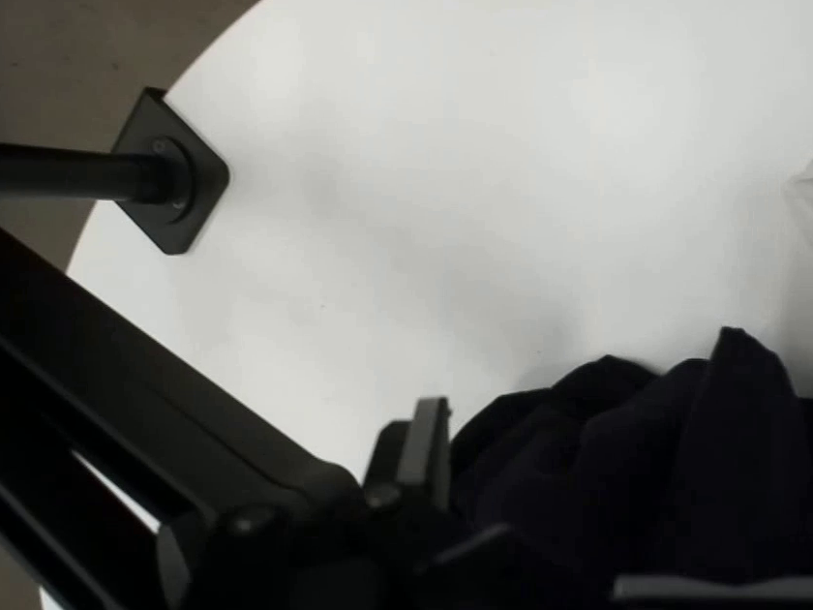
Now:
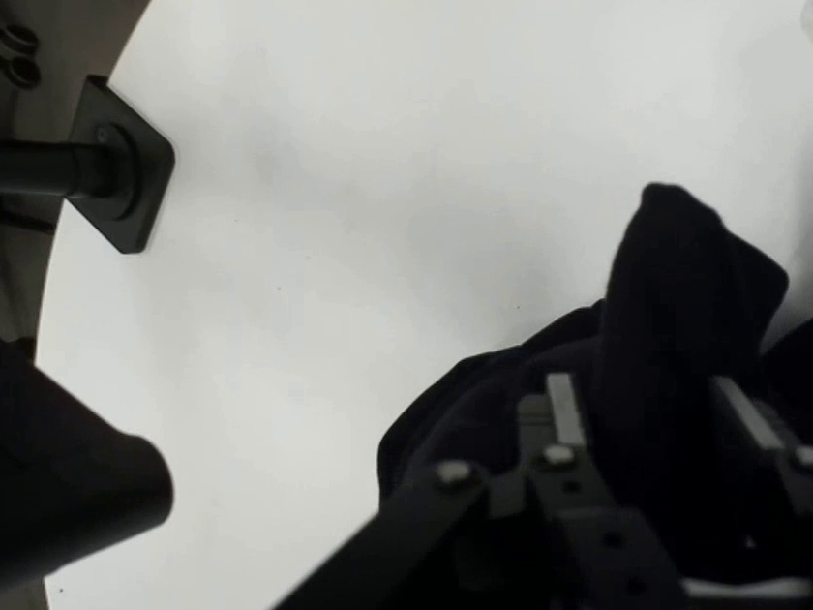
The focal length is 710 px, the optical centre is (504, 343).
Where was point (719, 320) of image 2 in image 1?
[735, 416]
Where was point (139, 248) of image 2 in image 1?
[183, 251]
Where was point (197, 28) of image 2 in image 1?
[267, 71]
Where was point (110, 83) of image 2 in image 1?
[167, 98]
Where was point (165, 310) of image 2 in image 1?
[201, 308]
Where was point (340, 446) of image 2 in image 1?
[363, 442]
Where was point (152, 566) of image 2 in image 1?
hidden
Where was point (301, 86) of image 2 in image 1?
[364, 141]
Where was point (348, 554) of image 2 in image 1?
on the gripper
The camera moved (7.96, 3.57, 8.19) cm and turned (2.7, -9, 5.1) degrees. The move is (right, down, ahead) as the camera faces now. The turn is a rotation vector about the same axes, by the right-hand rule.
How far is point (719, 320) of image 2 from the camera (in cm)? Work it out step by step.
In image 1: (735, 416)
Lens distortion: small
Corrected for the turn = (735, 416) rotated by (-2.7, 9, -5.1) degrees = (875, 429)
Shift in x = 875 − 719 = 156 px
Pixels from centre = 875 − 504 = 371 px
Depth = (focal length × move right − pixels from centre × move ahead) ÷ shift = (710 × 7.96 − 371 × 8.19) ÷ 156 = (5651.6 − 3038.49) ÷ 156 = 2613.11 ÷ 156 = 16.8 cm
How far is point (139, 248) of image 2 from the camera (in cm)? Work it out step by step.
In image 1: (183, 251)
Lens distortion: small
Corrected for the turn = (183, 251) rotated by (-2.7, 9, -5.1) degrees = (305, 311)
Shift in x = 305 − 139 = 166 px
Pixels from centre = 305 − 504 = -199 px
Depth = (focal length × move right − pixels from centre × move ahead) ÷ shift = (710 × 7.96 − (-199) × 8.19) ÷ 166 = (5651.6 − (-1629.81)) ÷ 166 = 7281.41 ÷ 166 = 43.9 cm
